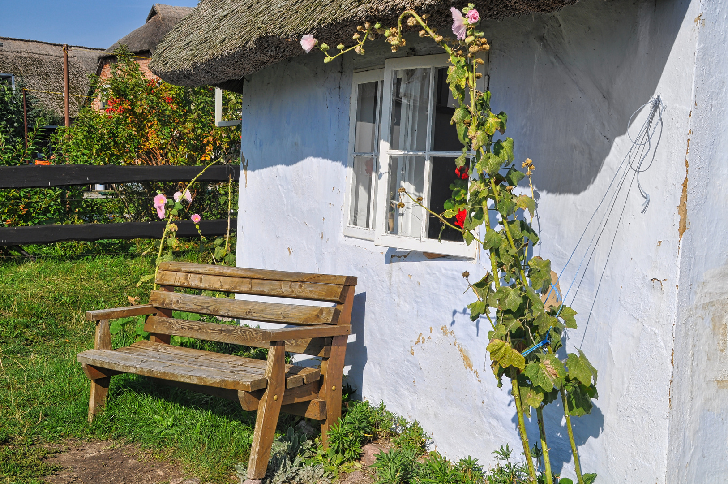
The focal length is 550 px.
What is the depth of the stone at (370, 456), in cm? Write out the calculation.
Edge pixels: (362, 452), (387, 452)
Actual span ≈ 13.6 cm
Span in pixels = 387 - 362 = 25 px
Distance = focal length × actual span / span in pixels = 550 × 13.6 / 25 = 299.2 cm
